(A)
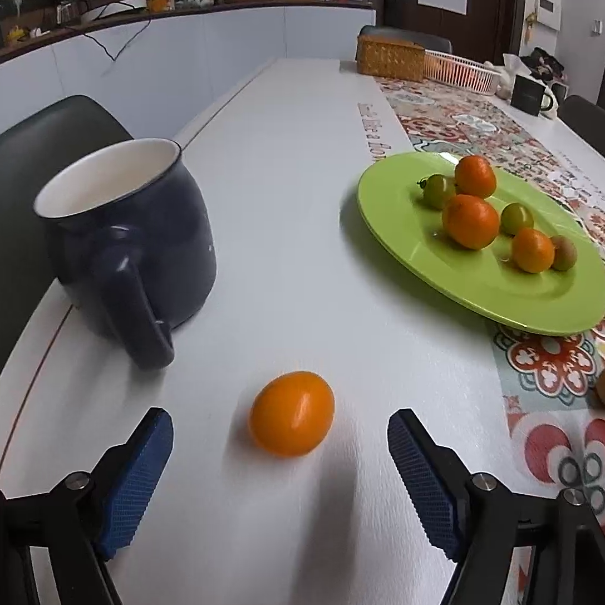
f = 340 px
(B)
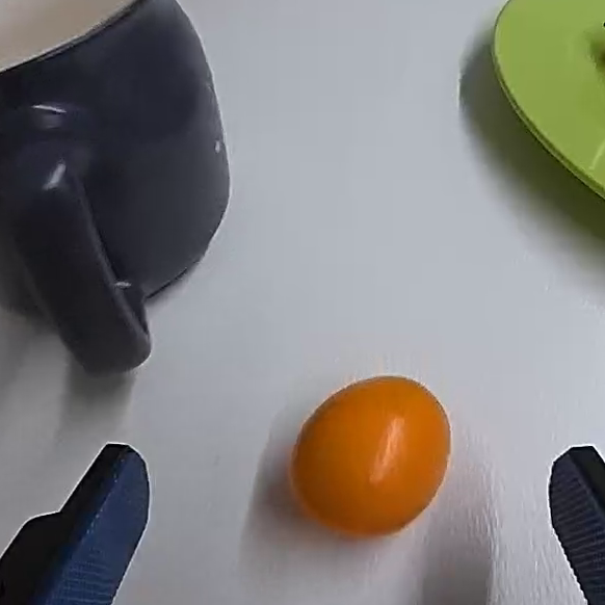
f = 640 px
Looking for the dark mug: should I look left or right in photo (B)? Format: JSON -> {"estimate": "left"}
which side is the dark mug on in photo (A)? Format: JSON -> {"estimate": "left"}
